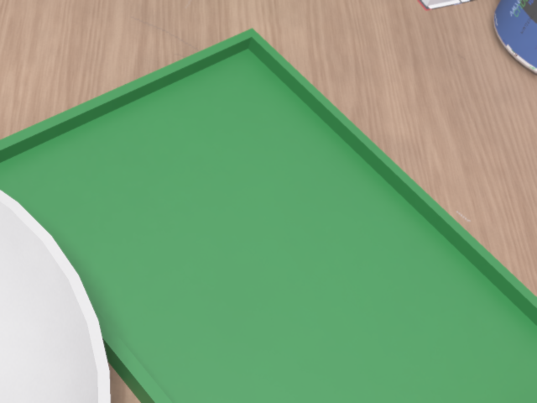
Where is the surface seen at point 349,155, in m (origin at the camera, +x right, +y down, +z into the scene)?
(0.033, -0.019, 0.335)

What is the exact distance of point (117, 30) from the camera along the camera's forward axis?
34.9 cm

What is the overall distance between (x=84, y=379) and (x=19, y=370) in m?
0.029

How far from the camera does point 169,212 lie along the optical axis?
11.66 inches

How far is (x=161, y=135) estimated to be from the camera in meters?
0.317

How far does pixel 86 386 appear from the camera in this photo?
0.694 feet

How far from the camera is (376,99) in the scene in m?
0.364

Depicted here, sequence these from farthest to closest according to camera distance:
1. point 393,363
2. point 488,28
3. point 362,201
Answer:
1. point 488,28
2. point 362,201
3. point 393,363

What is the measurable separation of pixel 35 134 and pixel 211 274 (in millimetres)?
81

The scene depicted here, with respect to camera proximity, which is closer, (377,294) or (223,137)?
(377,294)

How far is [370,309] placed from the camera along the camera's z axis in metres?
0.293

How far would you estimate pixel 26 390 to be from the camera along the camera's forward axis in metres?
0.228

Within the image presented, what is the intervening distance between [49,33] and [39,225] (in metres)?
0.136

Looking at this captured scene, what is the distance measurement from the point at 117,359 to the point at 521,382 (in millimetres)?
143

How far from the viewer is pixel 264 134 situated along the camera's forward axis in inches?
13.01

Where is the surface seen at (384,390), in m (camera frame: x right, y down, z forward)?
(0.039, 0.064, 0.275)

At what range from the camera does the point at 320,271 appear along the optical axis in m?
0.297

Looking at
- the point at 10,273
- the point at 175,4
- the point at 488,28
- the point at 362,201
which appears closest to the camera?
the point at 10,273

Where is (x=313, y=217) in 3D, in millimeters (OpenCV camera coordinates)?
(17, 6, 311)

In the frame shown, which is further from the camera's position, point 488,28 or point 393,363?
point 488,28

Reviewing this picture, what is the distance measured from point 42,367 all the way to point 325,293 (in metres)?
0.107

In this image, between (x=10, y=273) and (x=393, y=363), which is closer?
(x=10, y=273)

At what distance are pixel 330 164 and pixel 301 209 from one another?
28 millimetres
